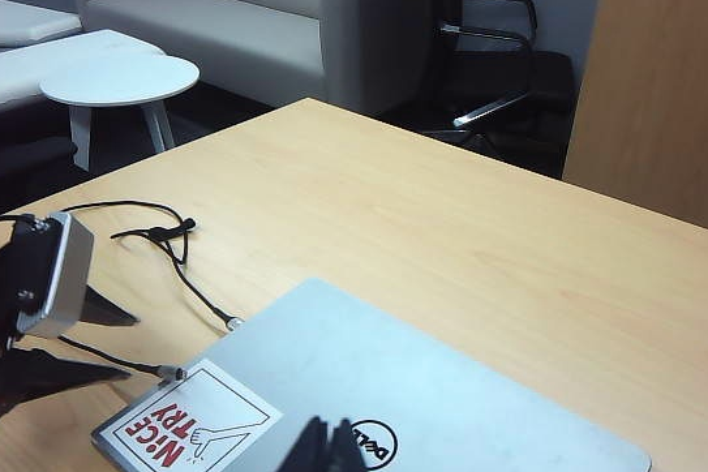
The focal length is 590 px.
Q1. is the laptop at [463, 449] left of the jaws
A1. No.

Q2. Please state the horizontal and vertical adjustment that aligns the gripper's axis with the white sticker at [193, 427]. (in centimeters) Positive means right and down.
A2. [-13.4, 26.9]

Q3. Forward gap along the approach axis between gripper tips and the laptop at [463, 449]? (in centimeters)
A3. 20.5

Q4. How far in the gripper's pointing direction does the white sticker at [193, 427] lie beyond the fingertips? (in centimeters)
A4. 21.6

